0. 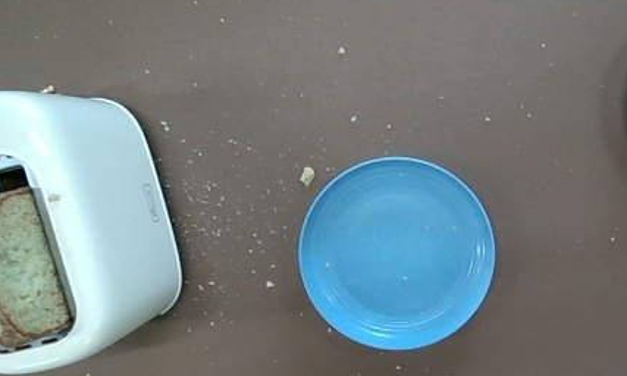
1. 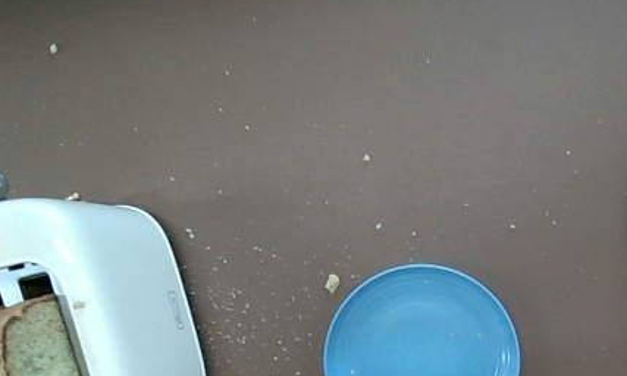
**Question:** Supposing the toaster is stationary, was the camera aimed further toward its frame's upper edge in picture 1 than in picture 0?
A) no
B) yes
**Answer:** B) yes

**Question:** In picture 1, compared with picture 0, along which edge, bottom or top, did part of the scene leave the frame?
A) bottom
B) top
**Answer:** A) bottom

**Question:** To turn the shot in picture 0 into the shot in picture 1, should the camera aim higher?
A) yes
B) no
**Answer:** A) yes

